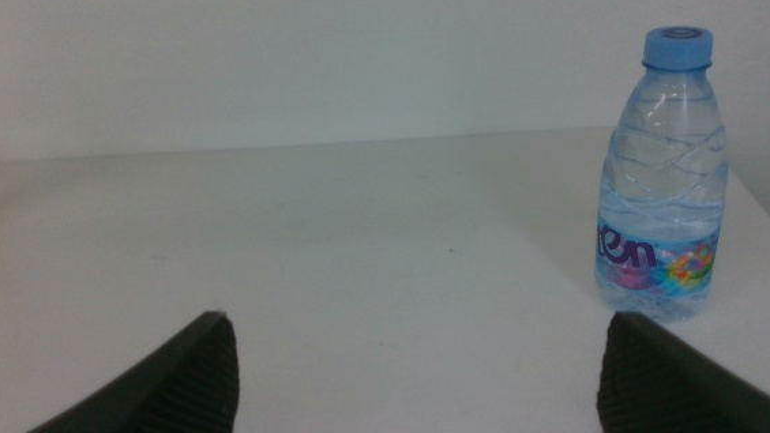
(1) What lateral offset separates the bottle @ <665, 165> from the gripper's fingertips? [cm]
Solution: Right 13 cm
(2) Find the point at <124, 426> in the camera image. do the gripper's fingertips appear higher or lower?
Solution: Higher
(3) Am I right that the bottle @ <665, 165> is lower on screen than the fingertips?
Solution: No
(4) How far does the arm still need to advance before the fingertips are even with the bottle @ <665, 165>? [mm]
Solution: Roughly 201 mm
